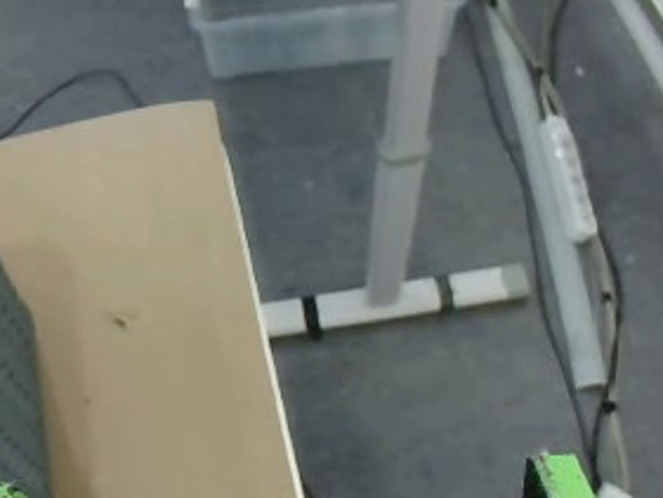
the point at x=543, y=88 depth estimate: 167.5 centimeters.
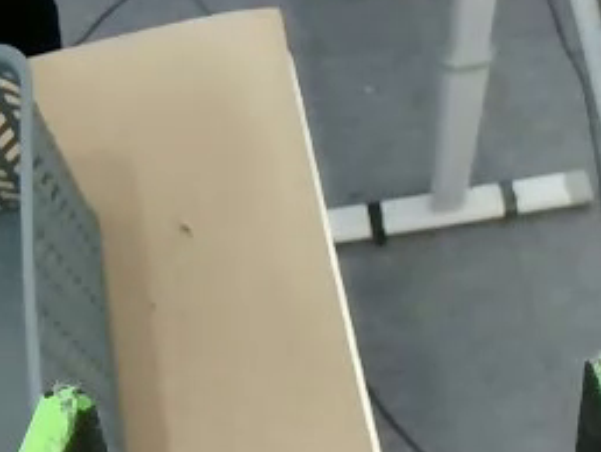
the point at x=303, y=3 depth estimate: 167.1 centimeters.
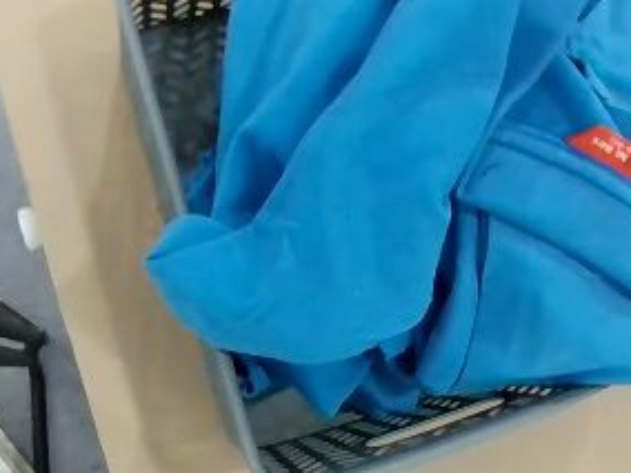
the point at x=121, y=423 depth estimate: 46.7 centimeters.
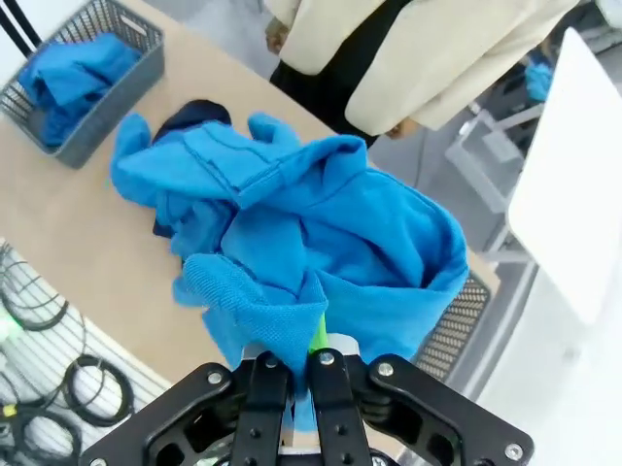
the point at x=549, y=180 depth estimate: 90.0 centimeters.
